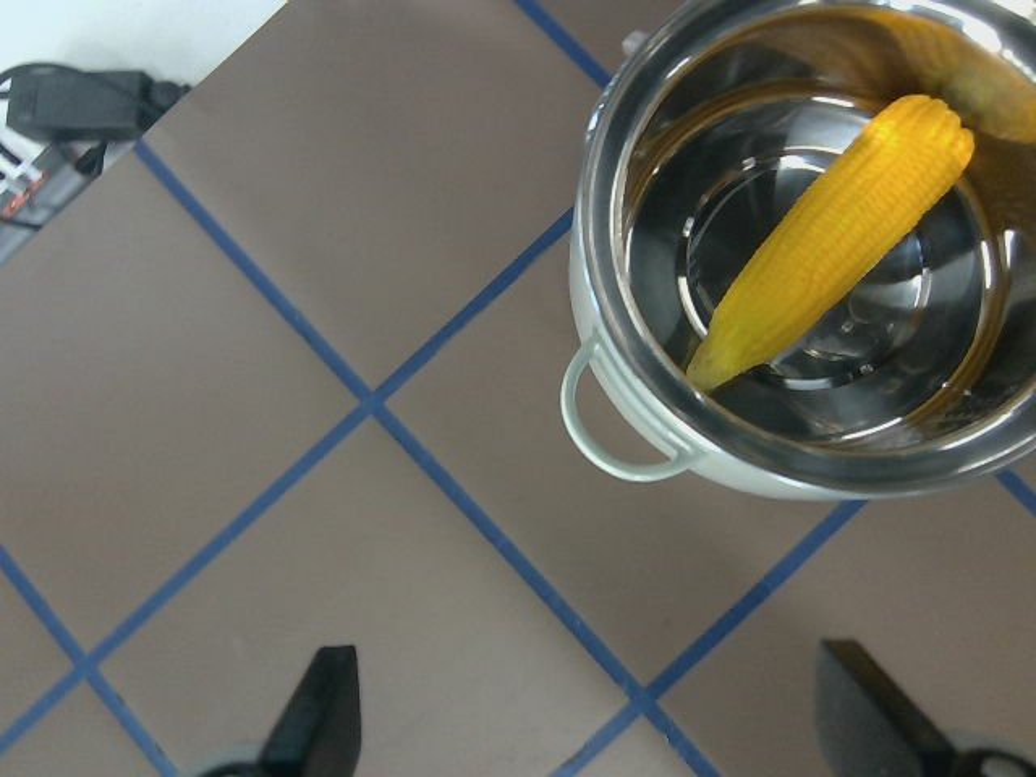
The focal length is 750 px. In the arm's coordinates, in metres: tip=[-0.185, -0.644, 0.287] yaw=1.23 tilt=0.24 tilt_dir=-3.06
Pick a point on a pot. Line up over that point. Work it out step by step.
Pot: pixel (648, 470)
Spot straight below the gripper: (593, 542)
Error right in the image: about 0.026 m
Error up in the image: about 0.041 m
Image right, in the arm's axes = (cos(yaw), sin(yaw)) = (cos(1.23), sin(1.23)) = (0.334, 0.942)
Image up, in the arm's axes = (-sin(yaw), cos(yaw)) = (-0.942, 0.334)
Move = error right * image right + error up * image up = 0.026 * (0.334, 0.942) + 0.041 * (-0.942, 0.334) = (-0.030, 0.038) m
Goal = tip + move = (-0.185, -0.644) + (-0.030, 0.038) = (-0.215, -0.606) m
Distance to move = sqrt((-0.030)^2 + 0.038^2) = 0.048 m
Already lined up (within 0.02 m)? 0.048 >= 0.02, so no
